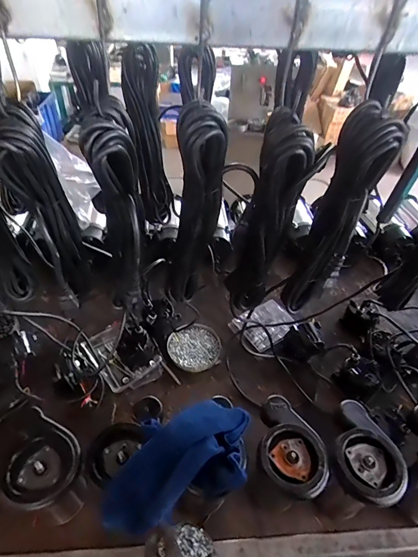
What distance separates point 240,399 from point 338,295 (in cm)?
50.1

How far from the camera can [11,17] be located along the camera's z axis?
0.352 meters

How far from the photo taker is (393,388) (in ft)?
2.910

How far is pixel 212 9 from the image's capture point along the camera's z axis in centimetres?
35.6

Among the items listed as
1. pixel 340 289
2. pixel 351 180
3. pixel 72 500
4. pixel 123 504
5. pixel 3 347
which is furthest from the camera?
pixel 340 289

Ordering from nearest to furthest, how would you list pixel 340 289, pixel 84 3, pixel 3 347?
pixel 84 3, pixel 3 347, pixel 340 289

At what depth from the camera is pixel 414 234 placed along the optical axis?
1.263 m

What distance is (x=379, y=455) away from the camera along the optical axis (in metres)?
0.606

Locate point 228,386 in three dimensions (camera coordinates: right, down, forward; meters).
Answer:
(0.049, 0.273, 0.883)

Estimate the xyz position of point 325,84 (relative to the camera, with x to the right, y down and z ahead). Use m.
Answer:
(0.218, -0.363, 0.655)

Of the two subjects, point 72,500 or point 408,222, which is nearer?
point 72,500

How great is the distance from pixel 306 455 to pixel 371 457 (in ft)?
0.369

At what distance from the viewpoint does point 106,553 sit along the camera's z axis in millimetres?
630

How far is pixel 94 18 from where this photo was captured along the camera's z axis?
0.354 metres

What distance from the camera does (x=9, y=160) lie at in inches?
14.88

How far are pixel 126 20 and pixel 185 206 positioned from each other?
0.208 m

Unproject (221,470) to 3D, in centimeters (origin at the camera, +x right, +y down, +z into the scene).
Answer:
(1.9, 29.3, 53.6)

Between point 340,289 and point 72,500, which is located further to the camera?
point 340,289

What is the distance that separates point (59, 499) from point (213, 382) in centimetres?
40.4

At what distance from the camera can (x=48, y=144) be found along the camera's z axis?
1.497ft

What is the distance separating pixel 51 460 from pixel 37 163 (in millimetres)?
489

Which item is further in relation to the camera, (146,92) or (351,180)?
(146,92)

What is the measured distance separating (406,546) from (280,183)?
2.389 ft
